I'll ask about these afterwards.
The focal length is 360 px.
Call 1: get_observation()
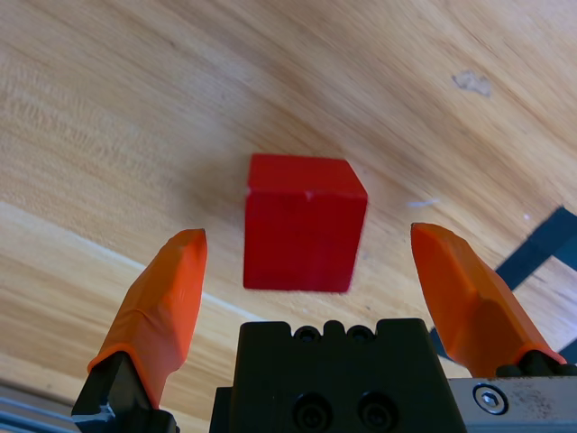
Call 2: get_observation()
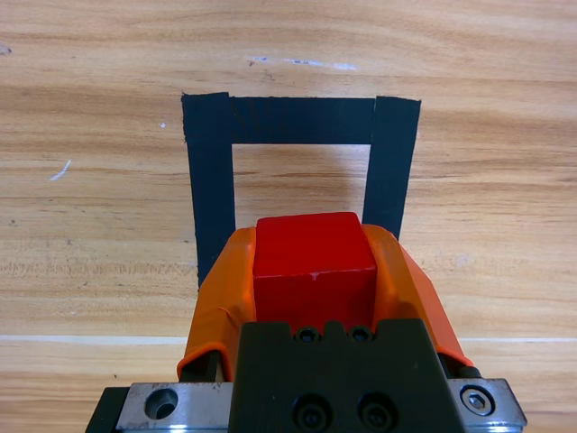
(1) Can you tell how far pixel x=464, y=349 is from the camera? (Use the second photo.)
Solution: approx. 20.8 cm
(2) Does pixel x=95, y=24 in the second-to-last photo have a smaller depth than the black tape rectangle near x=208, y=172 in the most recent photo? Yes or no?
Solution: yes
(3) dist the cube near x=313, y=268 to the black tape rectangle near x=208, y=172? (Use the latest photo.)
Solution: approx. 7.8 cm
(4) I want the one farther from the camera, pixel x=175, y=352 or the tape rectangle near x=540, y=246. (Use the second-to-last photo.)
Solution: the tape rectangle near x=540, y=246
